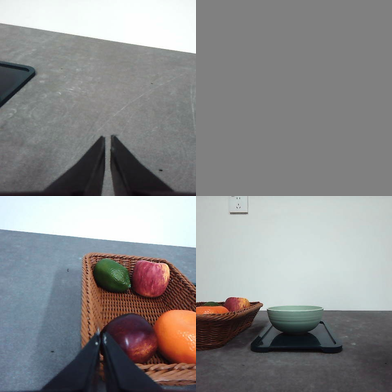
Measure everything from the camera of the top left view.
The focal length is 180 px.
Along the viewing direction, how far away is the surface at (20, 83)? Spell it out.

thirty-seven centimetres

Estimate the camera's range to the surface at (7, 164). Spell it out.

twenty-three centimetres

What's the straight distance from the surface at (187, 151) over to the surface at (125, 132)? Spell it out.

ten centimetres

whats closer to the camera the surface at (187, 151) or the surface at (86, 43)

the surface at (187, 151)

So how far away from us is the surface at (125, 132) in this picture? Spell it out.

thirty centimetres

